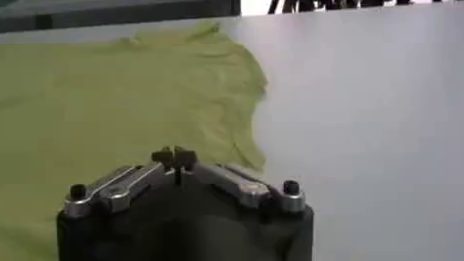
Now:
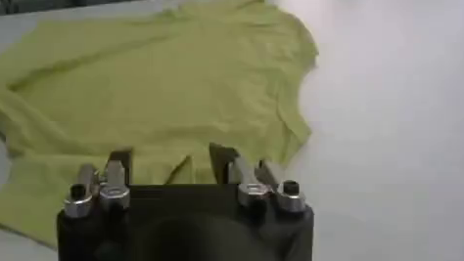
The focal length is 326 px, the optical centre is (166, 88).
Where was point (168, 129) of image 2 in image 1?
[116, 161]
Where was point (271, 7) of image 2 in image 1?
[223, 38]
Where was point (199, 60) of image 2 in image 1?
[153, 89]
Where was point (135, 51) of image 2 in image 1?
[92, 78]
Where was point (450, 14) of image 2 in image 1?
[383, 50]
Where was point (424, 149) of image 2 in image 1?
[351, 181]
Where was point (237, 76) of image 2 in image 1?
[188, 107]
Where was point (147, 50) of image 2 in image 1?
[104, 77]
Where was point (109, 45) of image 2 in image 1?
[66, 71]
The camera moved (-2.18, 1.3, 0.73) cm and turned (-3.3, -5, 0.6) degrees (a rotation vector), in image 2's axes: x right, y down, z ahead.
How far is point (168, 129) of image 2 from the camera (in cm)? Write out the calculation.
In image 1: (116, 161)
Lens distortion: small
Without the rotation = (116, 161) rotated by (3.3, 5, -0.6) degrees = (146, 141)
Shift in x = 146 − 168 = -22 px
Pixels from centre = 146 − 166 = -20 px
Depth = (focal length × move right − pixels from centre × move ahead) / shift = (326 × (-2.18) − (-20) × 0.73) / (-22) = (-710.68 − (-14.6)) / (-22) = -696.08 / (-22) = 31.6 cm
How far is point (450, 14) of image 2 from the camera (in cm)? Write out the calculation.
In image 1: (383, 50)
Lens distortion: too large to triangulate
Depth by eye ≈ 38.8 cm
